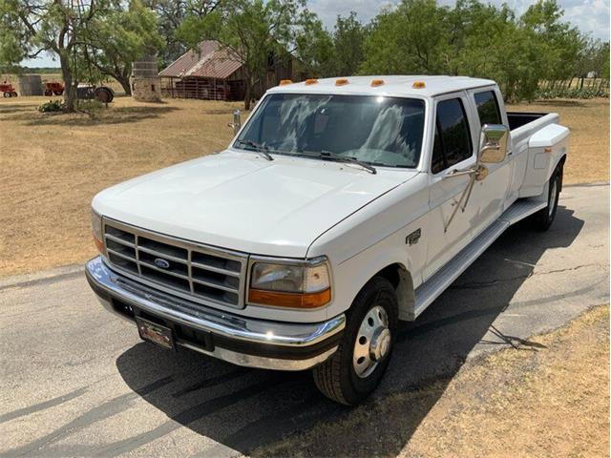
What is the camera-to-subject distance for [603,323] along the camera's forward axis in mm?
4281

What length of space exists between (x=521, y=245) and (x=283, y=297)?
4514 mm

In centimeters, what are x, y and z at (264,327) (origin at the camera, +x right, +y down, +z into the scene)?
(-21, 52, 268)

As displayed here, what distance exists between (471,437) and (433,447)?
25 centimetres

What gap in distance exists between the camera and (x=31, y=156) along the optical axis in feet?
43.2

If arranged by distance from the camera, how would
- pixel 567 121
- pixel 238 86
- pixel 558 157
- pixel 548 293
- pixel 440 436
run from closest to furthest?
pixel 440 436, pixel 548 293, pixel 558 157, pixel 567 121, pixel 238 86

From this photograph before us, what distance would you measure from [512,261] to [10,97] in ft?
154

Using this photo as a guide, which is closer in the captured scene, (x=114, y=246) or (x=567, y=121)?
(x=114, y=246)

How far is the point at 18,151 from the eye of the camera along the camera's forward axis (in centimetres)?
1415

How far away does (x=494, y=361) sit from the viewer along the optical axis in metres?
3.75

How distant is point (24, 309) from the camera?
14.8 feet

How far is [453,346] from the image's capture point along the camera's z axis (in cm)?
395

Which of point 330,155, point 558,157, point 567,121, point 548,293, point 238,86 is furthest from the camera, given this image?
point 238,86

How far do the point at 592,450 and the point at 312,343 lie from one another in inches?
68.2

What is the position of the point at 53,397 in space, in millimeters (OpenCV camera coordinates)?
(-1649, 1105, 3350)

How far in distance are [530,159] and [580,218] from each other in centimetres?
202

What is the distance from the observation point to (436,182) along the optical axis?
365 centimetres

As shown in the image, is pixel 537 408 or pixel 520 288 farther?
pixel 520 288

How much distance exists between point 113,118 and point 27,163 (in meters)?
12.4

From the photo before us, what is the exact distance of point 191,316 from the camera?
2.83m

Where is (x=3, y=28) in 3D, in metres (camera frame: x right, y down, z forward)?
(-13.47, -8.96, 22.78)

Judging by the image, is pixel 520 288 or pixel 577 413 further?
pixel 520 288

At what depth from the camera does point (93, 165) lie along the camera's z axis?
39.1 feet
